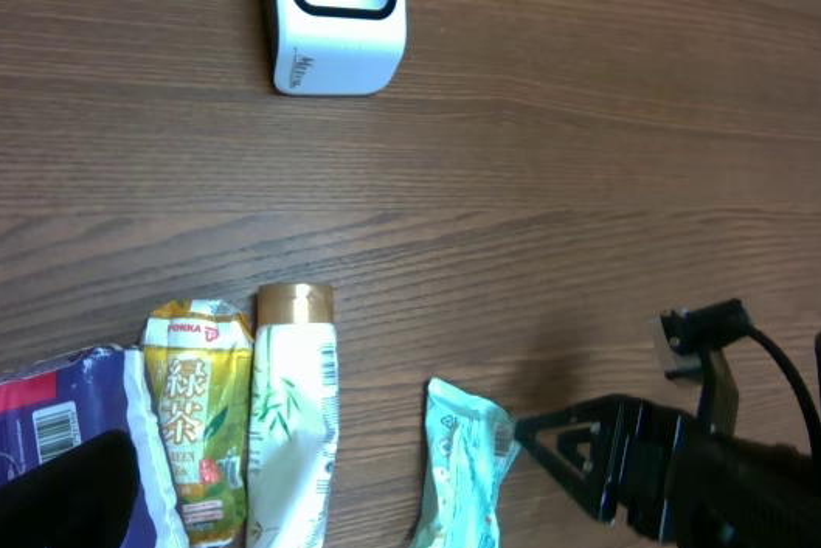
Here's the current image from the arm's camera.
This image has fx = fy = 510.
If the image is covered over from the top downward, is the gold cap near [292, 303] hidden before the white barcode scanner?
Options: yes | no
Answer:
no
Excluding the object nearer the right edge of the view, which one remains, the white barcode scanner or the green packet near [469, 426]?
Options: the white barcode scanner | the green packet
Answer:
the white barcode scanner
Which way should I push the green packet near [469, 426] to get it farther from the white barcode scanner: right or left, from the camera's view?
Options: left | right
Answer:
right
